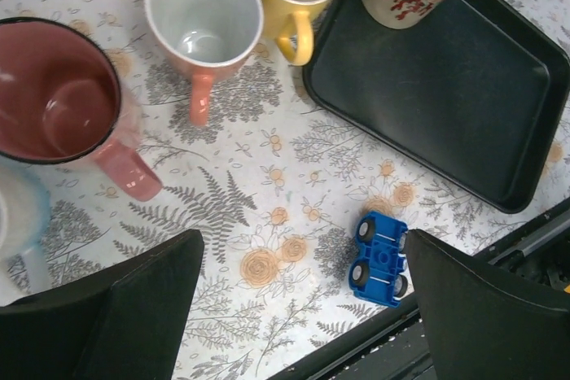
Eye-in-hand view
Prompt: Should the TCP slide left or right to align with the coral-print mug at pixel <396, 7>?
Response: Right

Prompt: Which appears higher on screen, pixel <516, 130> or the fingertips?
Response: Pixel <516, 130>

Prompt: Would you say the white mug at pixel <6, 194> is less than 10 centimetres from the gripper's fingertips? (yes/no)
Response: No

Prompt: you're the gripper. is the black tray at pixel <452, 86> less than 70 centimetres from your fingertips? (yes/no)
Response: Yes

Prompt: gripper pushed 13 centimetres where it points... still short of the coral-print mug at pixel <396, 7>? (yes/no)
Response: Yes

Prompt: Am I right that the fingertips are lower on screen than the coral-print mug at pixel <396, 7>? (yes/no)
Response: Yes

